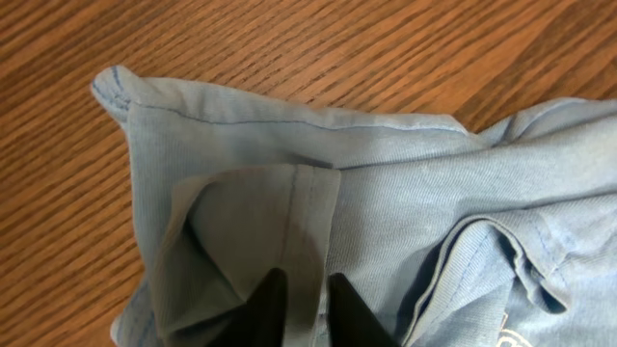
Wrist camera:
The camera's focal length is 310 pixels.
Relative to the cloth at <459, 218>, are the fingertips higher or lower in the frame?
lower
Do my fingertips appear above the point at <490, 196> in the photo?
no
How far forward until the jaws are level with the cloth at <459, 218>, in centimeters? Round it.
2
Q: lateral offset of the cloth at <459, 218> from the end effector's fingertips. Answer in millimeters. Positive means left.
-53
